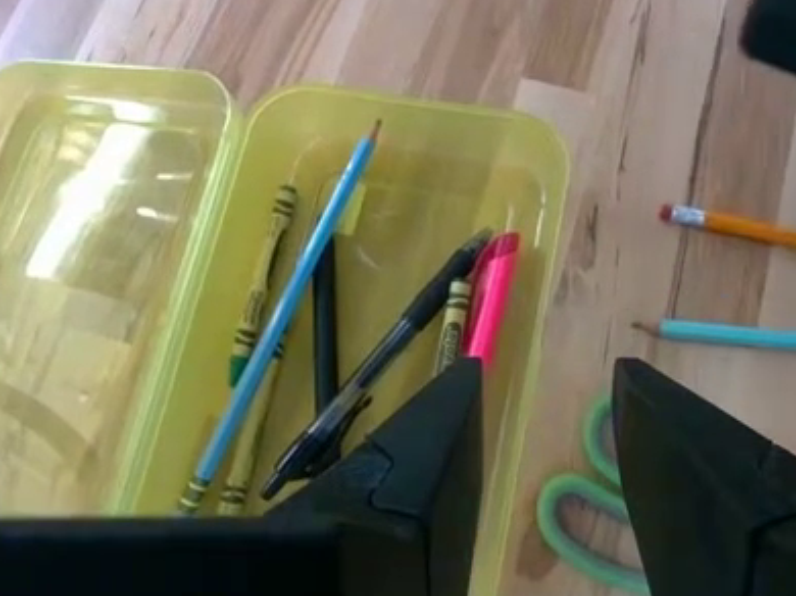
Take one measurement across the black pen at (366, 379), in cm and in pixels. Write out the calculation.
True size: about 14.3 cm
Edge pixels: (266, 499), (490, 234)
Size in pixels = sqrt((490 - 266)^2 + (499 - 234)^2) = 347 px
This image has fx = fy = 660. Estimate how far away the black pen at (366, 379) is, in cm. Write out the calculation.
Depth = focal length * true size / size in pixels = 660 * 14.3 / 347 = 27.2 cm
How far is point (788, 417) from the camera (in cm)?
27.7
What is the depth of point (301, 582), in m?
0.035
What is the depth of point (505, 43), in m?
0.329
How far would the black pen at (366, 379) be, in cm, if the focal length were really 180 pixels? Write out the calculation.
Depth = focal length * true size / size in pixels = 180 * 14.3 / 347 = 7.4 cm
